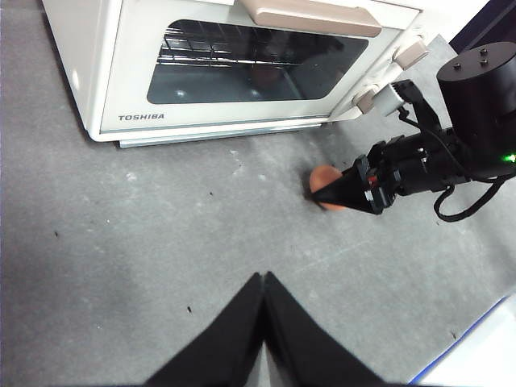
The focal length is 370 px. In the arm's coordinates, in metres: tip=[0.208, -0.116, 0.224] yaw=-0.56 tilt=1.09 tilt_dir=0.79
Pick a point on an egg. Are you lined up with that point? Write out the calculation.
Egg: pixel (322, 180)
Where the gripper would land, going straight down: below the image
Error right in the image ≈ 0.147 m
Error up in the image ≈ 0.234 m
Image right, in the arm's axes = (cos(yaw), sin(yaw)) = (cos(-0.56), sin(-0.56)) = (0.847, -0.531)
Image up, in the arm's axes = (-sin(yaw), cos(yaw)) = (0.531, 0.847)
Move = error right × image right + error up × image up = 0.147 × (0.847, -0.531) + 0.234 × (0.531, 0.847) = (0.249, 0.120) m
Goal = tip + move = (0.208, -0.116) + (0.249, 0.120) = (0.457, 0.004) m
Length of the move = √(0.249² + 0.120²) = 0.276 m
Lined up (within 0.02 m)? 0.276 ≥ 0.02, so no
